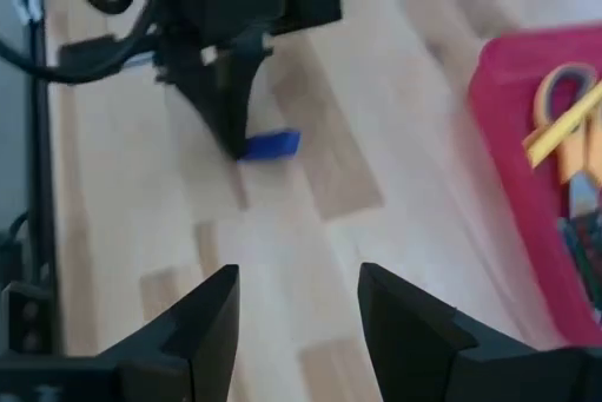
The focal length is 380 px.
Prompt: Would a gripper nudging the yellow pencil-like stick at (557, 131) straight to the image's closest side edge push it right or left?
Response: Right

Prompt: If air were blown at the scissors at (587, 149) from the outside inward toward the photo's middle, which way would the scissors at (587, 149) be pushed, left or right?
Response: Left

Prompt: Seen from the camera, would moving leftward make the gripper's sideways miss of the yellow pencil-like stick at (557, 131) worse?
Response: Yes

